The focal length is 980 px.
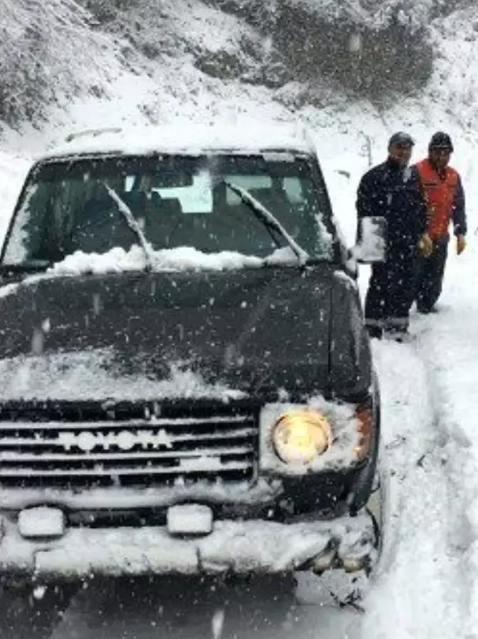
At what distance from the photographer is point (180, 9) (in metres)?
24.9

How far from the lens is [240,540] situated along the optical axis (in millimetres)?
3521

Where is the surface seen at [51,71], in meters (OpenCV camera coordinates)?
(-3.12, -4.11, 16.37)

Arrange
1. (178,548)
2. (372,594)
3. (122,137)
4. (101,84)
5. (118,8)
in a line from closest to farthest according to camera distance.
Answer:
(178,548) < (372,594) < (122,137) < (101,84) < (118,8)

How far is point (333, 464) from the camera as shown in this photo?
357 cm

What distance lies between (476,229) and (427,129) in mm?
11656

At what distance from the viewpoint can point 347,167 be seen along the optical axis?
19.6m

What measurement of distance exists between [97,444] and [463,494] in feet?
8.09

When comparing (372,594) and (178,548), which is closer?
(178,548)

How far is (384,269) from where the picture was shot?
334 inches

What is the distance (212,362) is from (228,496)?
0.49 meters

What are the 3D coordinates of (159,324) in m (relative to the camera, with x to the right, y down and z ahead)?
(-0.32, 0.02, 4.00)

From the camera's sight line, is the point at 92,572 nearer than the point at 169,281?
Yes

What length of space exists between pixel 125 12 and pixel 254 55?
3.40 m

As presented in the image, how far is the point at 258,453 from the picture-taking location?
3.55 m

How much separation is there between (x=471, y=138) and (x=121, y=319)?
21893 mm

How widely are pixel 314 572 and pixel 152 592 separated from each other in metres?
1.12

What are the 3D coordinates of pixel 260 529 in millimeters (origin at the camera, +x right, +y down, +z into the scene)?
(78, 757, 3530)

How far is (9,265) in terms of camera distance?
5.05 metres

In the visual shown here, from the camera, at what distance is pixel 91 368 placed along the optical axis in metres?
3.65

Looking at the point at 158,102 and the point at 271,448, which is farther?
the point at 158,102

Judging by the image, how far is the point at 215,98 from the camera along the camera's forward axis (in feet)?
77.0

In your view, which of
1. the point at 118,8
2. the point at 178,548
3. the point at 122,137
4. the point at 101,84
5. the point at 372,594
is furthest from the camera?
the point at 118,8
